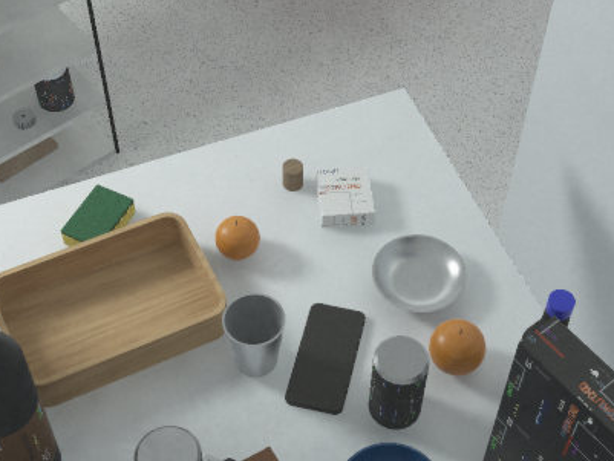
### How far does the spot at pixel (590, 385) lie from the point of view of this shot? No need to be exact. Use a full sentence.
Along the camera's viewing axis, the spot at pixel (590, 385) is 1.1m out.

### Find the depth of the spot at pixel (2, 316). No need to be exact. Use a full sentence.
From the look of it, the spot at pixel (2, 316) is 1.5m from the camera.

### If you measured straight from the spot at pixel (516, 368) to the spot at pixel (14, 268) with a ruler, what would you get? No need to be exact. Use a full sentence.
As the crow flies, the spot at pixel (516, 368) to the spot at pixel (14, 268) is 0.7m.

### Compared with the spot at pixel (516, 368), is the cup located at (254, 328) closer to the camera?
no

